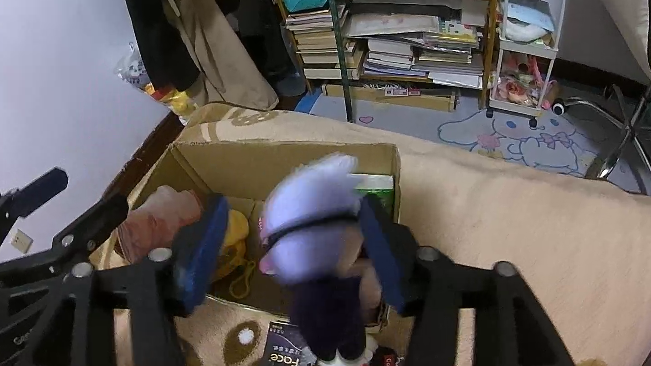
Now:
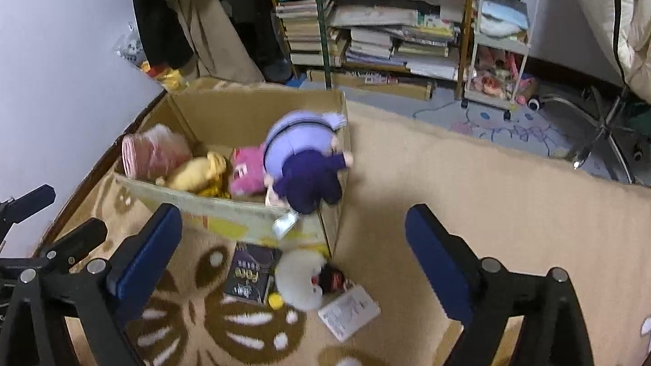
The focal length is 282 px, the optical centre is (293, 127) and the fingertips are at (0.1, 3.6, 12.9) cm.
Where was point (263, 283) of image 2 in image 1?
out of view
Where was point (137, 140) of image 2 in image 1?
[135, 220]
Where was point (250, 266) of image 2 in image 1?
[288, 351]
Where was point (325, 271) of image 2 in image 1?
[376, 356]
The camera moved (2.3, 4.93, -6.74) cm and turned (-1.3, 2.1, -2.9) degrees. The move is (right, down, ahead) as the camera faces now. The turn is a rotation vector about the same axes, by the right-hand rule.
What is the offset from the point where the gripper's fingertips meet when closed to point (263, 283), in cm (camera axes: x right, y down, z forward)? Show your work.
Same point in image 1: out of view, so can't triangulate
Depth by eye ≈ 24.8 cm
Right of the camera ≈ -3.0 cm
Down from the camera ≈ 15.5 cm
Offset = (right, down, depth) - fingertips = (-3.0, 15.5, 24.8) - (0.1, 3.6, 12.9) = (-3.1, 11.9, 11.9) cm
Between the fingers? no
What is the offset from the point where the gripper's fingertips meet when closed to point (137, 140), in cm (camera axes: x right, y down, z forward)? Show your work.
Same point in image 1: (135, 220)
Lens distortion: too large to triangulate
Depth by eye ≈ 26.5 cm
Right of the camera ≈ -16.5 cm
Down from the camera ≈ 1.5 cm
Offset = (right, down, depth) - fingertips = (-16.5, 1.5, 26.5) - (0.1, 3.6, 12.9) = (-16.6, -2.1, 13.6) cm
Between the fingers? no
